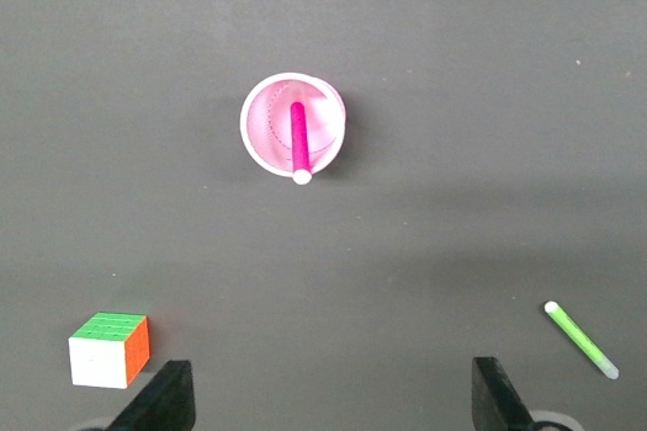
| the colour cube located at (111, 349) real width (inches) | 3.4 |
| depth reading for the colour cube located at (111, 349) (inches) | 20.4 |
